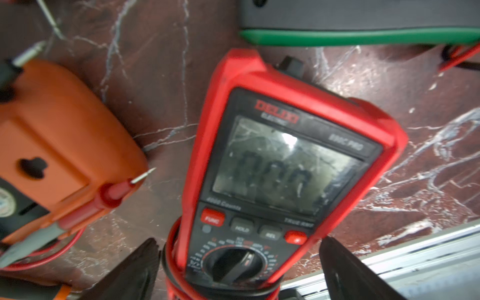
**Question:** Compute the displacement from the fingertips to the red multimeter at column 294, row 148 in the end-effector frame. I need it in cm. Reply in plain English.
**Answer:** Go 2.0 centimetres to the right, 5.9 centimetres up and 0.5 centimetres back.

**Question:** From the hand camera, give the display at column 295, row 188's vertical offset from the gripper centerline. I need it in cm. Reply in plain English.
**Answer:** Move 4.2 centimetres up.

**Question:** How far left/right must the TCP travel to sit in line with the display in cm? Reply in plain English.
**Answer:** Just about 2.4 centimetres to the right.

